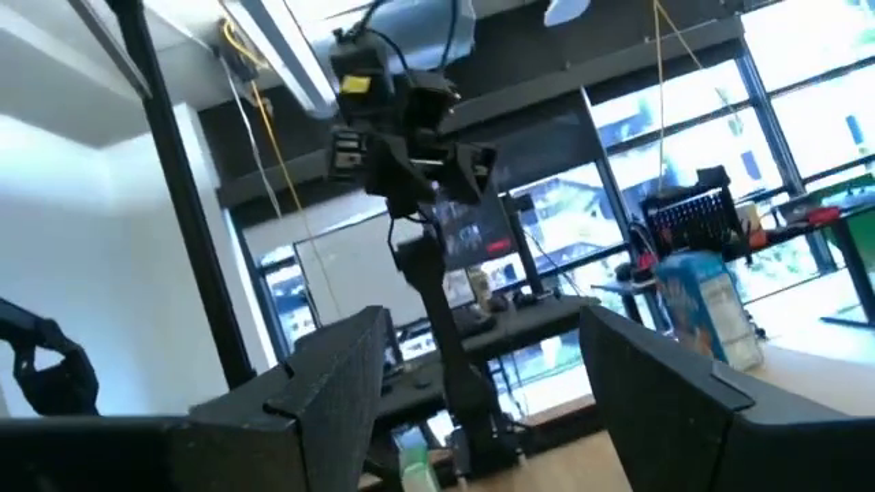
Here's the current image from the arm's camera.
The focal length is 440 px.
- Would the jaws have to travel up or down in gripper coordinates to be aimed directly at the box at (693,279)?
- down
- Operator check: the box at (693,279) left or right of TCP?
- right
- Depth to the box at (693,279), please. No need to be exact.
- approx. 456 millimetres
